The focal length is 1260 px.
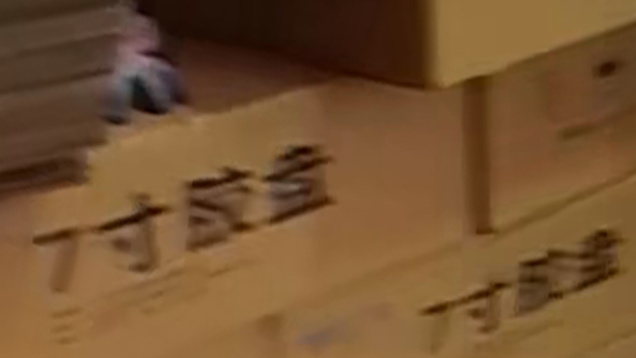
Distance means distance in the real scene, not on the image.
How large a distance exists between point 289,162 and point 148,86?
0.140 metres

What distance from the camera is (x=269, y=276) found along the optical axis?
1.091 m

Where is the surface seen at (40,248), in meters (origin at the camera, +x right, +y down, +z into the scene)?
(-0.213, 0.053, 0.956)

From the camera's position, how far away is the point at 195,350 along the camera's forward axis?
1080 millimetres

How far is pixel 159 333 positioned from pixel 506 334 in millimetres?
420

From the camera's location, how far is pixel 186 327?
1067 mm

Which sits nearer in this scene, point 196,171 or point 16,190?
point 16,190

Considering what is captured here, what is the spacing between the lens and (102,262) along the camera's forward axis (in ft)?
3.288

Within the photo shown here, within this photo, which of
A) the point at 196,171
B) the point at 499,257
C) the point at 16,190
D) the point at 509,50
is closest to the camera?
the point at 16,190

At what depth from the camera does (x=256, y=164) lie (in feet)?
3.481

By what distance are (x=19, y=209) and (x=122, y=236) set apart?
4.43 inches

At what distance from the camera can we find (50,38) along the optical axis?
2.897ft

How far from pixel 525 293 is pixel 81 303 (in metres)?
0.502

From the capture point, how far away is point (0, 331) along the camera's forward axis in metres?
0.965

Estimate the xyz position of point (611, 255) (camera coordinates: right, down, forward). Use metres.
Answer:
(0.312, 0.083, 1.393)

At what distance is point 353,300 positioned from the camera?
3.930ft

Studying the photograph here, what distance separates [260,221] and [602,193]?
1.424 feet

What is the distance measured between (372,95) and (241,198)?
144 millimetres

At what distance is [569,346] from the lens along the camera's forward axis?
1386mm

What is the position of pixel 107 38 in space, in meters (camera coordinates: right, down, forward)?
(-0.153, -0.102, 0.913)

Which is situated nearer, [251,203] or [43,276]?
[43,276]

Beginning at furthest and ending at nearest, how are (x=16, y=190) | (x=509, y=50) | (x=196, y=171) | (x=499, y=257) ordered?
(x=509, y=50) > (x=499, y=257) > (x=196, y=171) > (x=16, y=190)

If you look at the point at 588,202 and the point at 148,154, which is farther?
the point at 588,202
